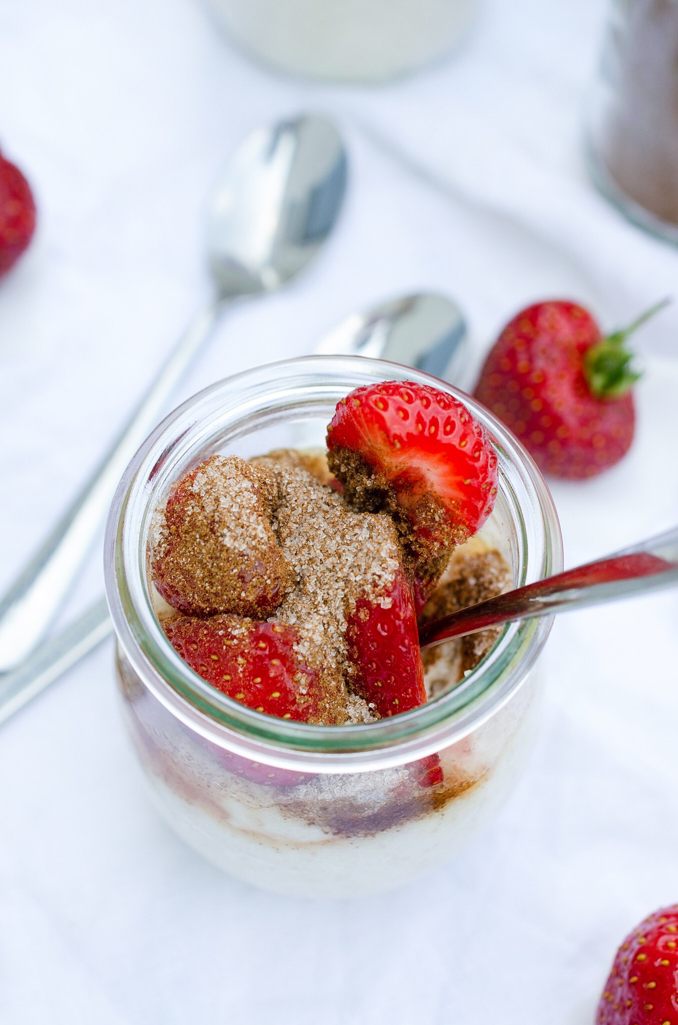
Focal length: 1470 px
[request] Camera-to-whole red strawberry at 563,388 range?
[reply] approximately 13.2 inches
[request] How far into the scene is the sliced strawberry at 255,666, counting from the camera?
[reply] approximately 9.2 inches
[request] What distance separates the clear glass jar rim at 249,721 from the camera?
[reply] approximately 8.8 inches
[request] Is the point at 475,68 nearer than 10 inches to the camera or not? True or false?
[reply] false
